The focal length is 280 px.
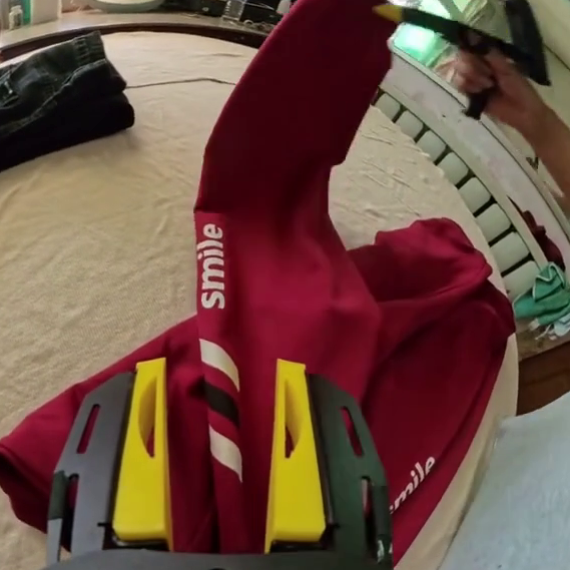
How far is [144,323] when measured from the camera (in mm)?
181

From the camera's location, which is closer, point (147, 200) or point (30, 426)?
point (30, 426)

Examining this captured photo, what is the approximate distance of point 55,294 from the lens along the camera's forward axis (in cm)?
16.2

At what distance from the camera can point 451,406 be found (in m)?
0.26

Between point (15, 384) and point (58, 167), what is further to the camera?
point (58, 167)

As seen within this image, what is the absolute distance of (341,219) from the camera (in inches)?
14.00

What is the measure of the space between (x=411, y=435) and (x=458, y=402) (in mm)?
96

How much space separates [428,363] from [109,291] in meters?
0.30

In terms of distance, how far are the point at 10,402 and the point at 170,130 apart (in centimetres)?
34.5

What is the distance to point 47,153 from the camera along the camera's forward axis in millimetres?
228

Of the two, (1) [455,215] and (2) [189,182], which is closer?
(2) [189,182]

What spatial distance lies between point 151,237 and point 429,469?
1.059 ft

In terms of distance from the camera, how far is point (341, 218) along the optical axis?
14.07 inches

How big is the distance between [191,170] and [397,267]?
24.4 cm

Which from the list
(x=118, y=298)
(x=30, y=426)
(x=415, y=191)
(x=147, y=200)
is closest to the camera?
(x=30, y=426)

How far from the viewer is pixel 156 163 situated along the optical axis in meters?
0.28

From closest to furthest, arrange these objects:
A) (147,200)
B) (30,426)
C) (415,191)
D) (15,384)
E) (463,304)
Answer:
(30,426), (15,384), (147,200), (463,304), (415,191)

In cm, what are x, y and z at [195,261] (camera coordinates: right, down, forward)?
(-7.2, -2.1, 22.9)

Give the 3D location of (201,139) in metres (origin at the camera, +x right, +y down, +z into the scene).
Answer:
(-0.094, -0.189, 0.334)

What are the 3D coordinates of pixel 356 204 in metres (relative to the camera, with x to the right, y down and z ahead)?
(0.100, -0.113, 0.395)

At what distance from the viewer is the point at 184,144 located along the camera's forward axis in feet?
1.03

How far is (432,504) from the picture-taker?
0.20 meters

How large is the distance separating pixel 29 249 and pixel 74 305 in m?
0.07
